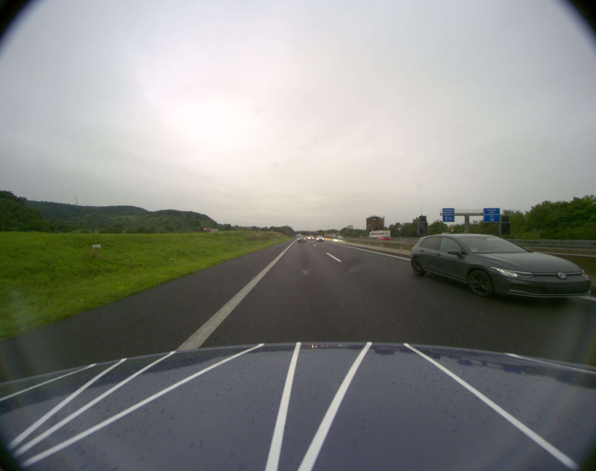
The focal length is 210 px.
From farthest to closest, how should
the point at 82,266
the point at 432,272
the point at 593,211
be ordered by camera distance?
the point at 593,211 > the point at 82,266 > the point at 432,272

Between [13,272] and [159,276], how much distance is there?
4.22 m

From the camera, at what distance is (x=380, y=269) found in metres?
9.55

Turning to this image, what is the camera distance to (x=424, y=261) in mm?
6869

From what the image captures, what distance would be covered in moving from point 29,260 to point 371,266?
14863mm

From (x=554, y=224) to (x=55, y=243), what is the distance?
294 feet

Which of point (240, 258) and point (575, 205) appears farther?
point (575, 205)

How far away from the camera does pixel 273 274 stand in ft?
30.4

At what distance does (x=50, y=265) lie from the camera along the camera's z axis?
8.41m

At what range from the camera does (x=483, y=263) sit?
542 cm

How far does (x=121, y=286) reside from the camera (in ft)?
24.9

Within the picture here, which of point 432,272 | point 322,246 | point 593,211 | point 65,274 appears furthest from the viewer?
point 593,211

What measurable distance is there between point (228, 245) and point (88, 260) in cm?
1684

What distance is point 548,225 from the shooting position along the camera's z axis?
54.3 metres

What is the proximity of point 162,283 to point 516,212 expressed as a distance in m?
105

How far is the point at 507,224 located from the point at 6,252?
61467 millimetres

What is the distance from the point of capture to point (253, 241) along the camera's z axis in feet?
132

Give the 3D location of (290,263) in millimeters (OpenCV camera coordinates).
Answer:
(-492, 1550, 12702)

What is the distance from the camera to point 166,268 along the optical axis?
12.3 metres

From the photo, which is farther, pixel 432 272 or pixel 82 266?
pixel 82 266

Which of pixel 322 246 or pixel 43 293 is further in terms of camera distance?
pixel 322 246

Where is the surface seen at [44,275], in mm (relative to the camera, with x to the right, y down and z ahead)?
(-9376, 1394, 7714)

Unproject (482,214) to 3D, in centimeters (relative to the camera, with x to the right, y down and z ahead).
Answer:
(4623, -596, 5273)
